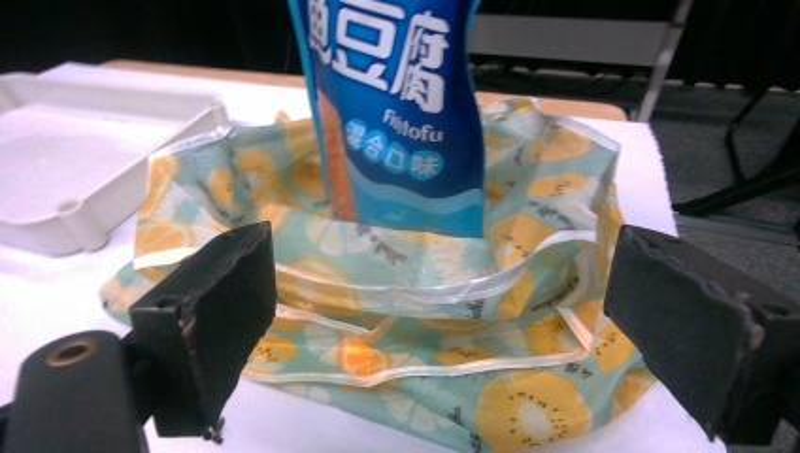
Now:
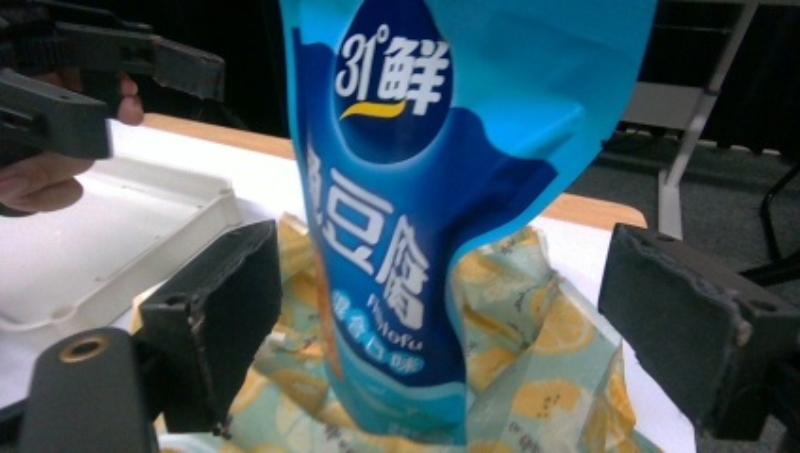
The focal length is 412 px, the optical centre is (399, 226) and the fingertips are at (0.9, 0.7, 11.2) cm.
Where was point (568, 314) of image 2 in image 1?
[568, 137]
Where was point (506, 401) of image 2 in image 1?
[522, 191]
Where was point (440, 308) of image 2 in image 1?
[460, 79]
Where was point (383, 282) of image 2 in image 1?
[399, 88]
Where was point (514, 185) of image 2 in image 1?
out of view
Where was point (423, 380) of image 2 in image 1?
[443, 186]
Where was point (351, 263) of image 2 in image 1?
[365, 85]
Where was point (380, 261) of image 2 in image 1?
[393, 74]
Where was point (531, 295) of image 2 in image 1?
[528, 146]
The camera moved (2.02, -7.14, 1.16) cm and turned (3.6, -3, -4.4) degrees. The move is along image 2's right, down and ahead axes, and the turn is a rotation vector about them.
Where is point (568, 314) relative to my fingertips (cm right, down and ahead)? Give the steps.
In image 1: (568, 137)
Lens distortion: small
Without the rotation = (568, 137) rotated by (-3.6, 3, 4.4) degrees = (597, 176)
Shift in y = 176 - 314 = -138 px
Pixels from centre = 176 - 226 = -50 px
Depth = (focal length * move down - pixels from centre * move ahead) / shift = (412 * (-7.14) - (-50) * 1.16) / (-138) = (-2941.68 - (-58)) / (-138) = -2883.68 / (-138) = 20.9 cm
Right of the camera = (x - centre x) * depth / focal length = (568 - 399) * 20.9 / 412 = 8.6 cm
Down from the camera = (y - centre y) * depth / focal length = (314 - 226) * 20.9 / 412 = 4.5 cm
From the fingertips = (right, down, depth) - fingertips = (8.6, 4.5, 20.9) - (0.9, 0.7, 11.2) = (7.7, 3.8, 9.7) cm
Would the fingertips close on that exact spot? no
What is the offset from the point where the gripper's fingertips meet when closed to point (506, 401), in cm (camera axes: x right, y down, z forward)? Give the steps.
In image 1: (522, 191)
Lens distortion: small
Without the rotation = (522, 191) rotated by (-3.6, 3, 4.4) degrees = (547, 227)
Shift in y = 227 - 401 = -174 px
Pixels from centre = 227 - 226 = 1 px
Depth = (focal length * move down - pixels from centre * move ahead) / shift = (412 * (-7.14) - 1 * 1.16) / (-174) = (-2941.68 - 1.16) / (-174) = -2942.84 / (-174) = 16.9 cm
Right of the camera = (x - centre x) * depth / focal length = (506 - 399) * 16.9 / 412 = 4.4 cm
Down from the camera = (y - centre y) * depth / focal length = (401 - 226) * 16.9 / 412 = 7.2 cm
From the fingertips = (right, down, depth) - fingertips = (4.4, 7.2, 16.9) - (0.9, 0.7, 11.2) = (3.5, 6.5, 5.7) cm
Would the fingertips close on that exact spot? no
